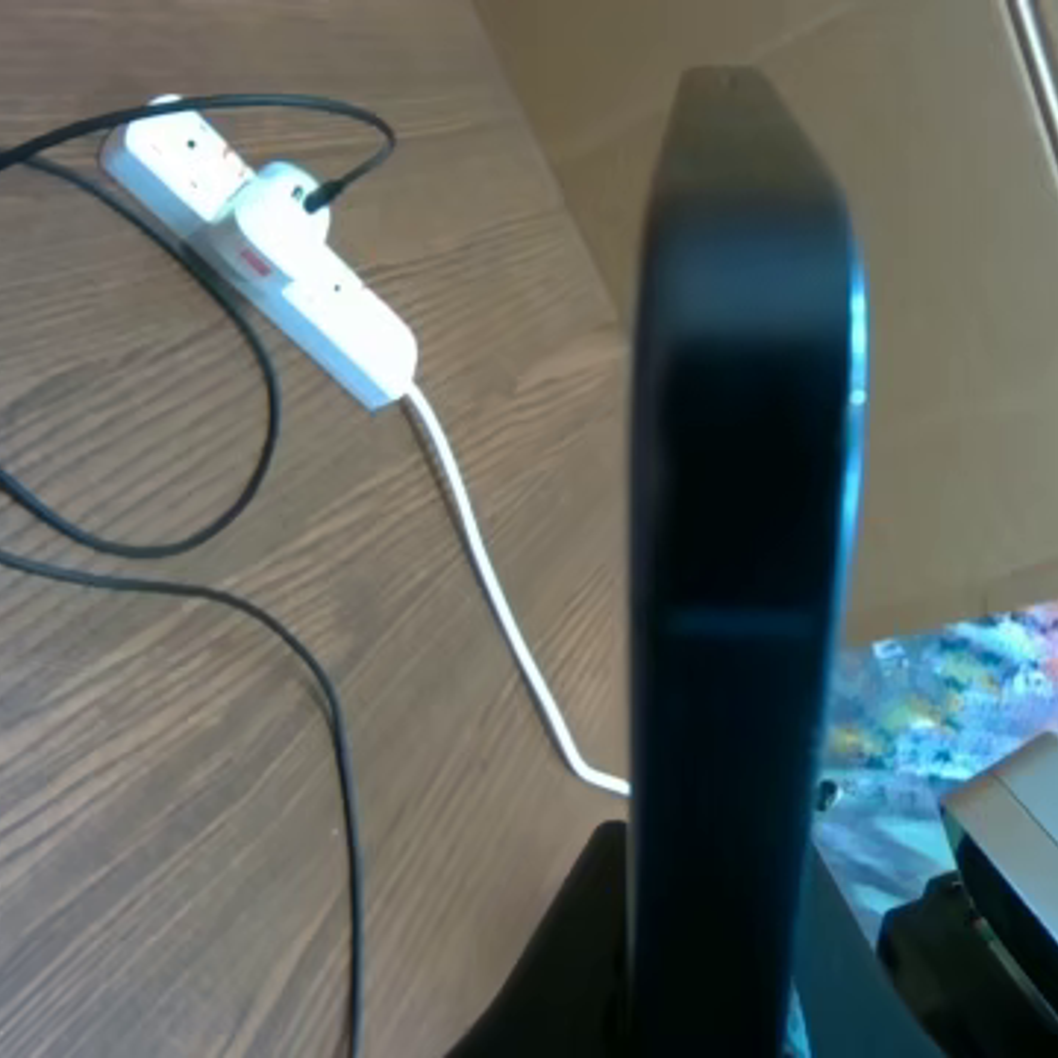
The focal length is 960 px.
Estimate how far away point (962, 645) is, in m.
1.07
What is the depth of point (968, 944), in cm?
18.6
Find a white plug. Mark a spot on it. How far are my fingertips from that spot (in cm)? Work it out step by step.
Where the fingertips would meet: at (651, 868), depth ~ 9.5 cm
White plug: at (251, 233), depth ~ 49.8 cm
Forward = object depth - fingertip depth = 49.8 - 9.5 = 40.3 cm
Right of the fingertips ~ -21.4 cm
Down from the fingertips ~ -18.9 cm
Total distance = sqrt(forward**2 + right**2 + down**2) = sqrt(40.3**2 + (-21.4)**2 + (-18.9)**2) = 49.4 cm
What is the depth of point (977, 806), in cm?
14.6
